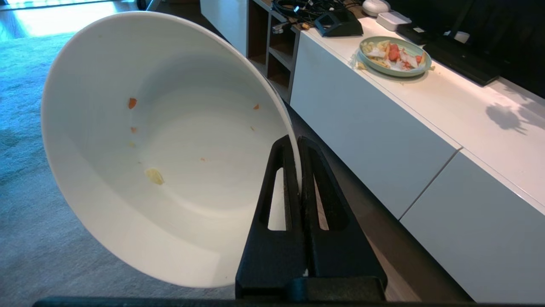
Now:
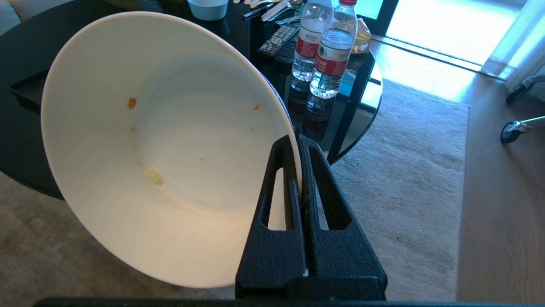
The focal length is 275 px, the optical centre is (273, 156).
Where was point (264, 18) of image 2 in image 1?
out of view
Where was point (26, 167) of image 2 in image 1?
out of view
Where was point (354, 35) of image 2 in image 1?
out of view
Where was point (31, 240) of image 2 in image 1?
out of view
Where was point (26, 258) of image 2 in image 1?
out of view
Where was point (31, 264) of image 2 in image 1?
out of view
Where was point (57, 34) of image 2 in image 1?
out of view
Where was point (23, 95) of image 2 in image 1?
out of view
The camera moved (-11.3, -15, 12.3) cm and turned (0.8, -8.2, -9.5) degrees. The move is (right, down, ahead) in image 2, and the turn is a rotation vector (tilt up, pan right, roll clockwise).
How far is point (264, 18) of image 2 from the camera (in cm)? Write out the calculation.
Match in image 1: out of view, so can't triangulate
Depth by eye ≈ 83.2 cm
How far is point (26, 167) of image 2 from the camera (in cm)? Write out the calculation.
Match in image 1: out of view, so can't triangulate
Depth by eye ≈ 41.9 cm
